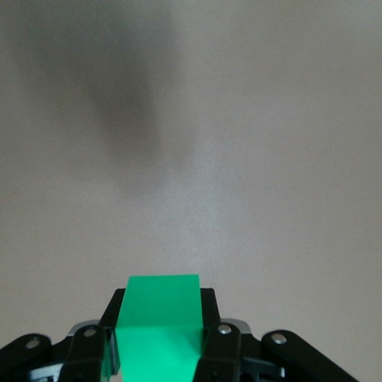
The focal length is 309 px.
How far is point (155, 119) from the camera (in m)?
0.297
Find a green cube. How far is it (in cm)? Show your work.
Position in the image: (161, 328)
Edges: (115, 328), (202, 328)
Apparent size = 202 - 115 = 87 px
Actual size ~ 3.3 cm
Distance = focal length * actual size / apparent size = 309 * 3.3 / 87 = 11.7 cm
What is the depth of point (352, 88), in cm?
30.6
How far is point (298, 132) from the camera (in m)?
0.313
